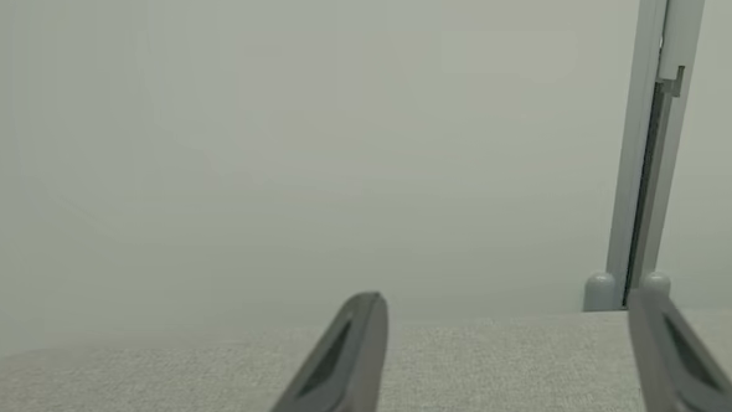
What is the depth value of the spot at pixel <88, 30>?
~705 millimetres.
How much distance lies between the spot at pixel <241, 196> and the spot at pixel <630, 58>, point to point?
~469 millimetres.
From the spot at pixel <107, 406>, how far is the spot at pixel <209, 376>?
~56 millimetres.
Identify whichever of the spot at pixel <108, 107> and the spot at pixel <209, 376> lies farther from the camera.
The spot at pixel <108, 107>.
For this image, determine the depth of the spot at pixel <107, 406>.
~389 millimetres.
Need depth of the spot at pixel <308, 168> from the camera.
~737 millimetres.
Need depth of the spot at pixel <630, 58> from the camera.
~651 millimetres.
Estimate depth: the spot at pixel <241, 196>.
~757 millimetres.
